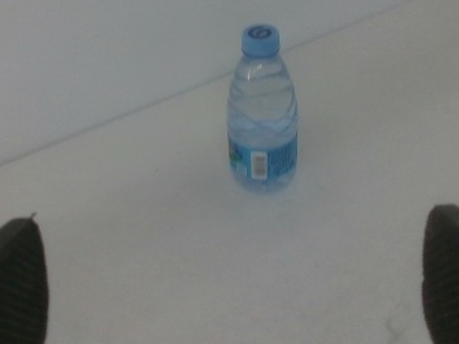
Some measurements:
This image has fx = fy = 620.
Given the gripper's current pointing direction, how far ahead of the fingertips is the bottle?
The bottle is 15.4 inches ahead.
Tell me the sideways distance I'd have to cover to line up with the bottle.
Maybe 1.5 inches right.
